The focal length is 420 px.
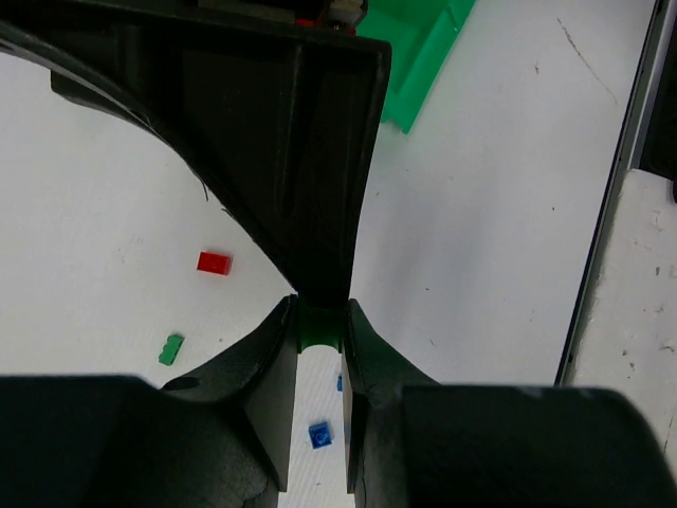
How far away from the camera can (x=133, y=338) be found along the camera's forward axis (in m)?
0.348

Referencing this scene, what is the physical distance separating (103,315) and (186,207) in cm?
11.5

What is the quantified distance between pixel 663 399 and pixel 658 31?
13.41 inches

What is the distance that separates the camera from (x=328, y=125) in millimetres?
117

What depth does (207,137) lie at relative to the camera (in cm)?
11.3

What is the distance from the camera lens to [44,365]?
0.343 meters

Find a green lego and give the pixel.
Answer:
[317,330]

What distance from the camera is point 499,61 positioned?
38.7cm

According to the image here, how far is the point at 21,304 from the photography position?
1.145 ft

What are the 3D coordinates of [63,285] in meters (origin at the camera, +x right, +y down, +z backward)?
(-0.234, 0.025, -0.352)

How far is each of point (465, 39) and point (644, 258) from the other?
257 mm

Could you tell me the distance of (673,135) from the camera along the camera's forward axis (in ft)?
1.218

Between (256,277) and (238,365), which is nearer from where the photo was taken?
(238,365)

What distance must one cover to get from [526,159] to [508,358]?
0.179 metres

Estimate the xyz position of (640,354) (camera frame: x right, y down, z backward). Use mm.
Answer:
(261, 84, -351)

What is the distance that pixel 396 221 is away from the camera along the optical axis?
0.366 metres

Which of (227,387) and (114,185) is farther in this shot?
(114,185)

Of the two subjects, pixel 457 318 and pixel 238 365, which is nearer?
pixel 238 365
